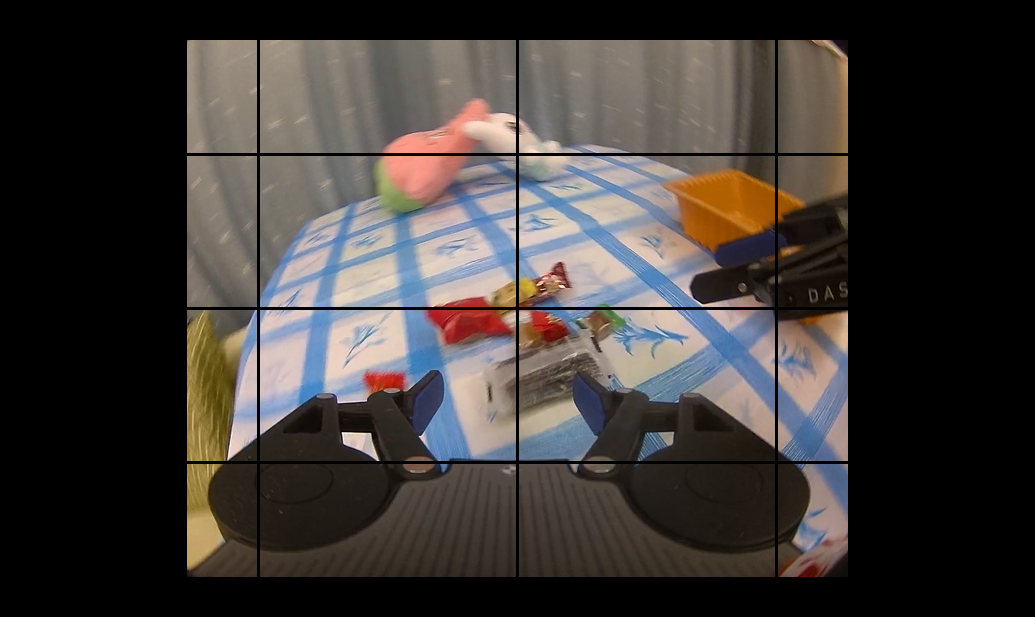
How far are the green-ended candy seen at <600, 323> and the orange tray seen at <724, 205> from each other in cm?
Just about 32.7 cm.

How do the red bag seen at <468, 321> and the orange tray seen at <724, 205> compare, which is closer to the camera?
The red bag, I think.

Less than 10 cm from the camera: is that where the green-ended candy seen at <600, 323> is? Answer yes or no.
No

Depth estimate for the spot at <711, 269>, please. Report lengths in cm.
It's about 28.9 cm away.

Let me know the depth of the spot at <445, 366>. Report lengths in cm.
Its depth is about 23.8 cm.

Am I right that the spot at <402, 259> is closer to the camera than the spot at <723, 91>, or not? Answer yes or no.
Yes

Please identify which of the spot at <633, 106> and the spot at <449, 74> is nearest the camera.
I'd say the spot at <449, 74>.

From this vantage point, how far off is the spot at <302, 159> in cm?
Its depth is about 53.5 cm.

